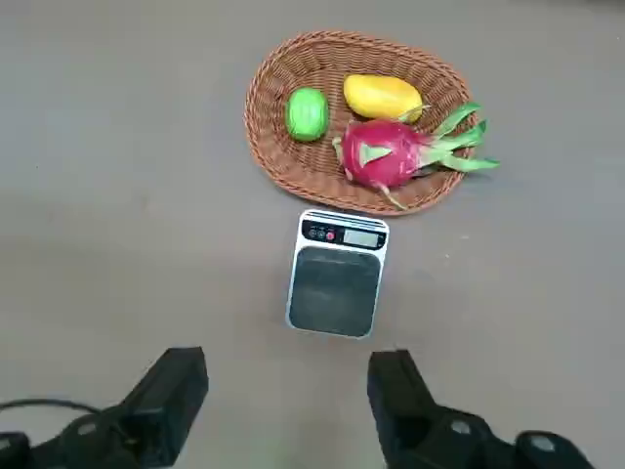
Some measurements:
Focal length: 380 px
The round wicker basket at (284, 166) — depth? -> 60.0 cm
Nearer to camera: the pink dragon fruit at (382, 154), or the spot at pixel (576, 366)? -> the pink dragon fruit at (382, 154)
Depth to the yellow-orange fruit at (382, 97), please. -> 54.6 cm
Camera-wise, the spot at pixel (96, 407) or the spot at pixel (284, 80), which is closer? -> the spot at pixel (284, 80)
